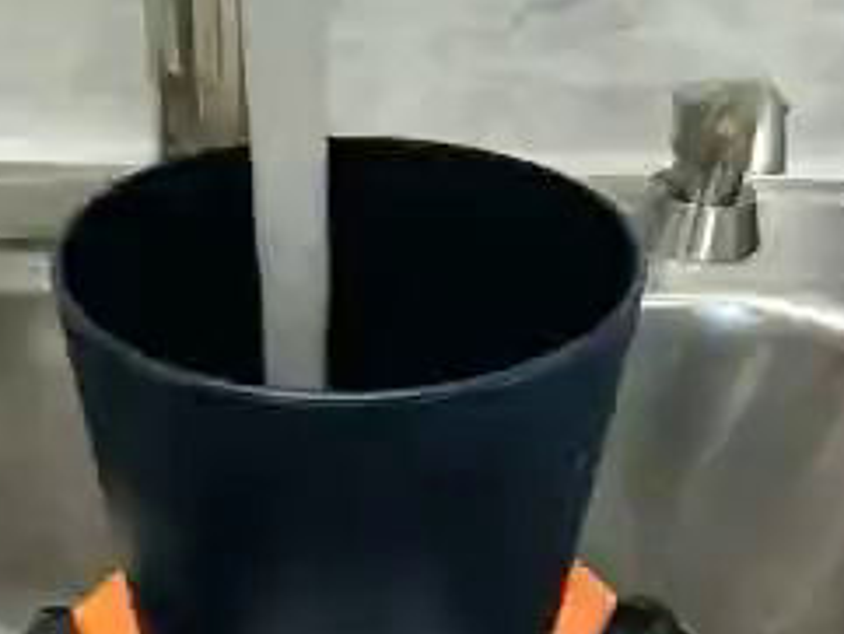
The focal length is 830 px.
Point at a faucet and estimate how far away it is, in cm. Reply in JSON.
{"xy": [733, 124], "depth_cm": 30.7}
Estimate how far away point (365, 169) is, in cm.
13.0
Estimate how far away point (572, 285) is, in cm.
11.4
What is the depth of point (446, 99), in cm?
38.8
